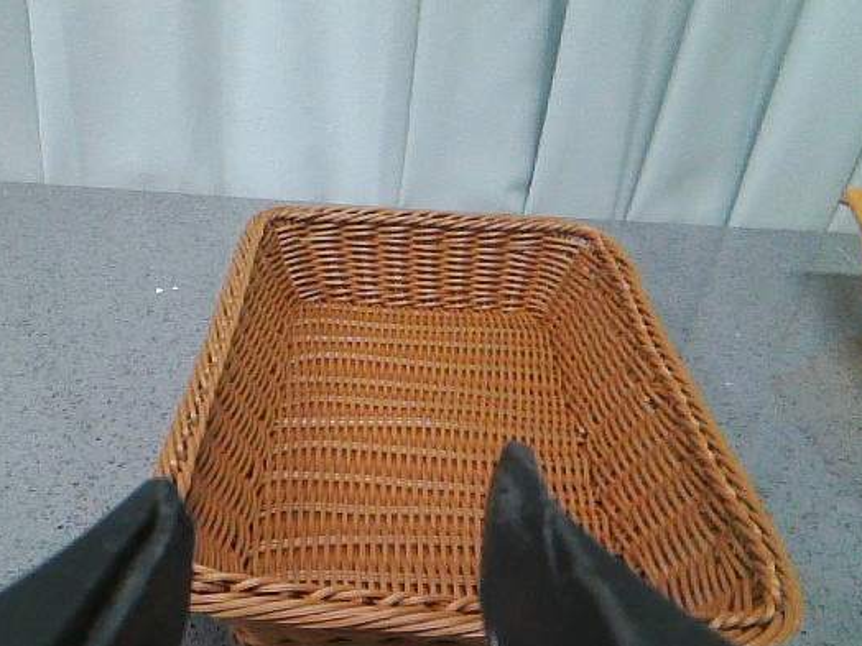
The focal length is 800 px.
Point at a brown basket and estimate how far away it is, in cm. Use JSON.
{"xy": [387, 344], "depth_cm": 51.4}
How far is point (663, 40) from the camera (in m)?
0.652
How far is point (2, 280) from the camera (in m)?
0.570
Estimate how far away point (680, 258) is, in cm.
67.4
